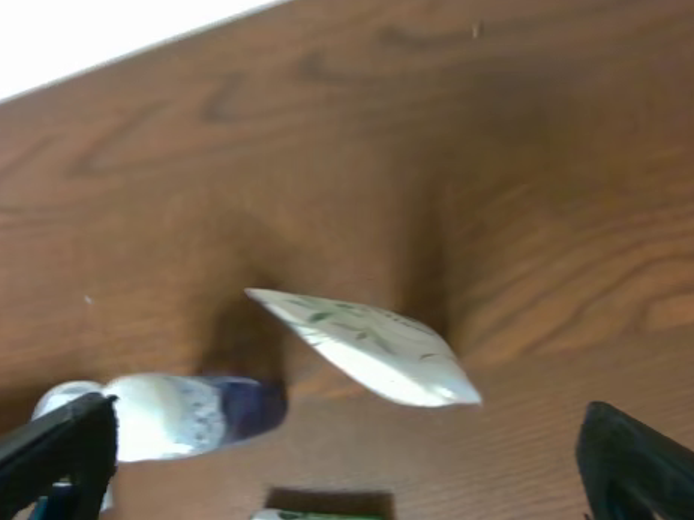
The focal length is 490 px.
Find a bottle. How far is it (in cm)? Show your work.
Location: (188, 417)
Opposite edges: (193, 377), (197, 453)
Size in pixels = √((197 - 193)² + (453 - 377)²) = 76 px
Actual size ≈ 4.0 cm
Distance = focal length · actual size / size in pixels = 490 · 4.0 / 76 = 25.8 cm
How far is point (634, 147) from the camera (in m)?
0.343
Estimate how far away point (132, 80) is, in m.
0.461
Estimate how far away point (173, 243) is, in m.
0.408
